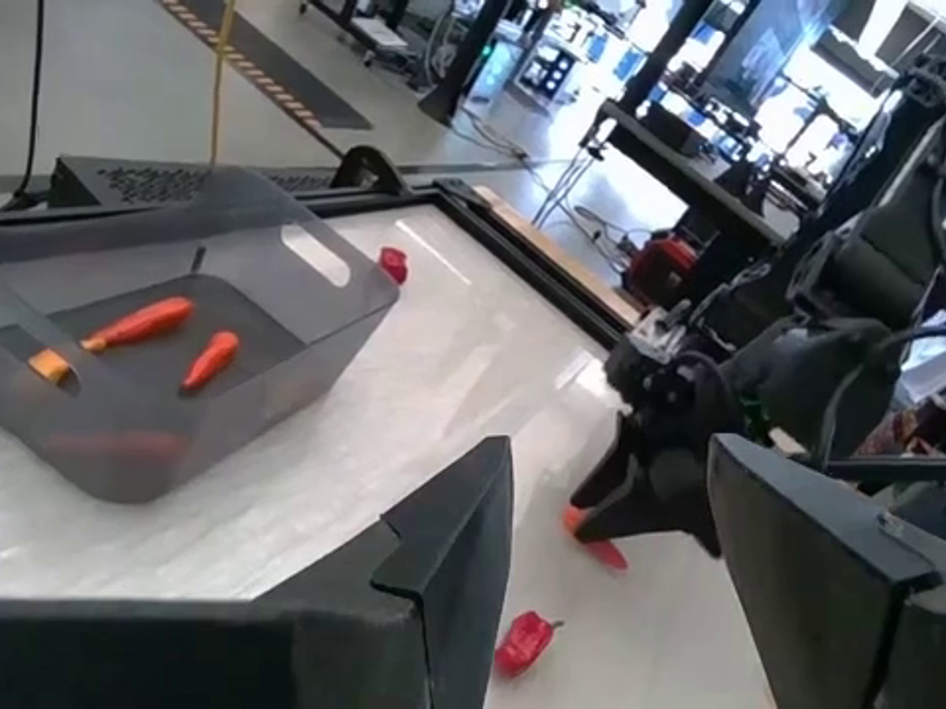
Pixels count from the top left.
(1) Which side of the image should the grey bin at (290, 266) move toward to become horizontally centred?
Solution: Right
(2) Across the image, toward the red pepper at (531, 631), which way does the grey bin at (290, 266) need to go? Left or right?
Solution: Right
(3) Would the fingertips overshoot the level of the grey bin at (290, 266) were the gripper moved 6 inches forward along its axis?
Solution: No
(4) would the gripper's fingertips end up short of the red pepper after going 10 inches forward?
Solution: No
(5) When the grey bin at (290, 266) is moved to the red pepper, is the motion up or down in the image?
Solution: Down
